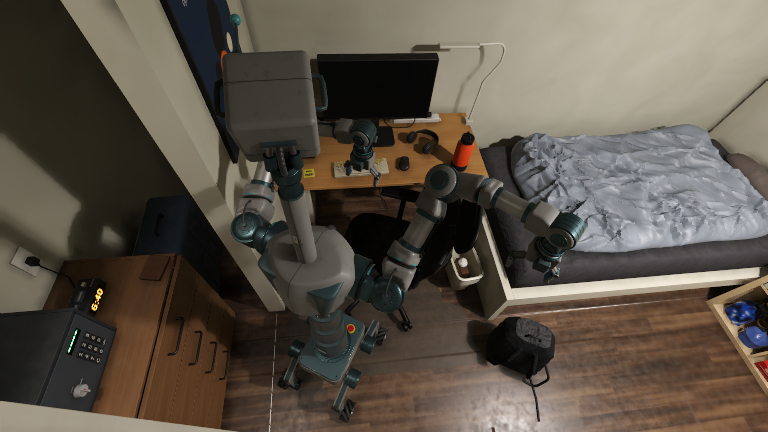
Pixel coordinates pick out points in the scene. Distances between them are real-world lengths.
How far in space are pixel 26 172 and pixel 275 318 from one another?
1.39 metres

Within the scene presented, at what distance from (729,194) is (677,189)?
30.3 centimetres

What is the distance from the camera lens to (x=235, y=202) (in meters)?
1.36

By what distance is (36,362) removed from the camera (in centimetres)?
100.7

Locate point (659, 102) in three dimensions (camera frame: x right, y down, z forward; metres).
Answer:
(1.952, -0.804, 2.441)

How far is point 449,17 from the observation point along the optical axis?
70.15 inches

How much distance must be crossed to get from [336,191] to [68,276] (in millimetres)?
1724

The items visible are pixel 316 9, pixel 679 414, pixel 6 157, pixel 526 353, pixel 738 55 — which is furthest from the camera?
pixel 738 55

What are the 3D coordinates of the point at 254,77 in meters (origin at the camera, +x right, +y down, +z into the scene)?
(-0.201, -0.214, 0.533)

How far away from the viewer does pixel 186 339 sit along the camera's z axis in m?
1.50

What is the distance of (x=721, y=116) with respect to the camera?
2.63m

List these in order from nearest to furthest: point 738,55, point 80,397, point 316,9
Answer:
point 80,397 < point 316,9 < point 738,55

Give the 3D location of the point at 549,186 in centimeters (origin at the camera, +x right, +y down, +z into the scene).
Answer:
(98.7, -17.6, 205.5)

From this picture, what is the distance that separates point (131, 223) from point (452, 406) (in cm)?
208.0

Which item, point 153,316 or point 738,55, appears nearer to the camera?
point 153,316

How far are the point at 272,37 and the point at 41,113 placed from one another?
1.02 m

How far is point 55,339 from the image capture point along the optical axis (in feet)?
3.43

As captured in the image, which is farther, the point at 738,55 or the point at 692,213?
the point at 738,55

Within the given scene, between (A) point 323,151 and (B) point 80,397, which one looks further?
(A) point 323,151

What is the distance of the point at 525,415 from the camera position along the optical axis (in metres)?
1.98

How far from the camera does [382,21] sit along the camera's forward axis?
176.1 centimetres

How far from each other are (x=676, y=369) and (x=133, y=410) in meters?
2.89

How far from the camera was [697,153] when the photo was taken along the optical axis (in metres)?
2.31
